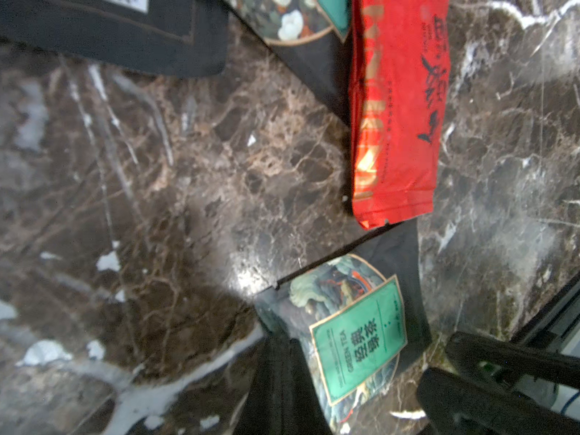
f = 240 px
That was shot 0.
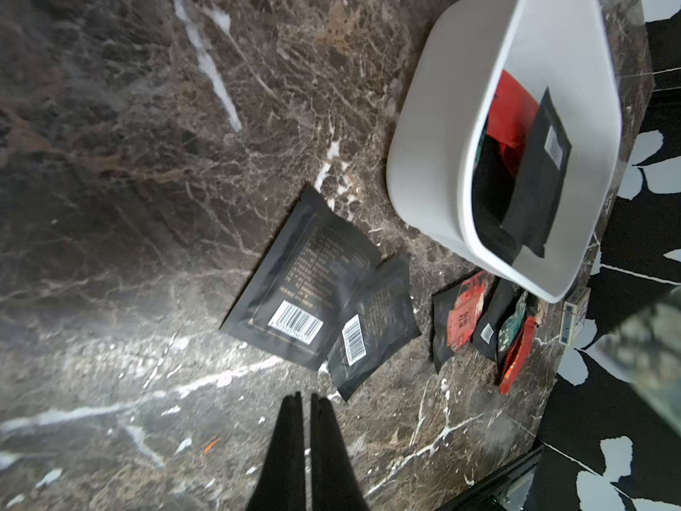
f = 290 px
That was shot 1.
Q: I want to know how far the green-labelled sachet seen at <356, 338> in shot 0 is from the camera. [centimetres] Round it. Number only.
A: 11
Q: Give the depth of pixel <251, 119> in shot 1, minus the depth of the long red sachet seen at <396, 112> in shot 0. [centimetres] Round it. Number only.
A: 4
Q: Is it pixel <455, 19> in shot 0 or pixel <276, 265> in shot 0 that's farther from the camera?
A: pixel <455, 19> in shot 0
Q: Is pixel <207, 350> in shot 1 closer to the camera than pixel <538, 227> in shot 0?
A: Yes
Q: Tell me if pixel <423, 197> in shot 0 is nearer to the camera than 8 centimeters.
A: No
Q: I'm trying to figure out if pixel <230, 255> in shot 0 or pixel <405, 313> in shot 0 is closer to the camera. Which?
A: pixel <230, 255> in shot 0
